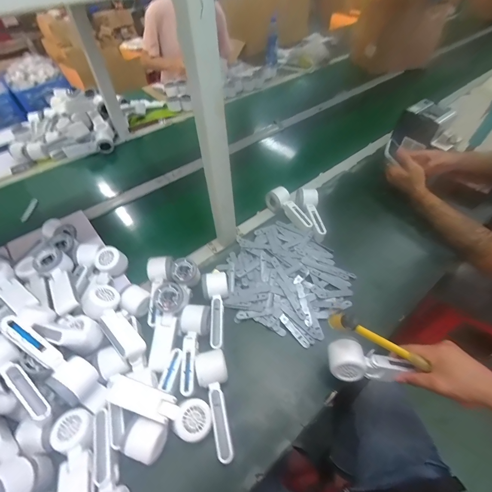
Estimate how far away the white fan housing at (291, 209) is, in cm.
75.2
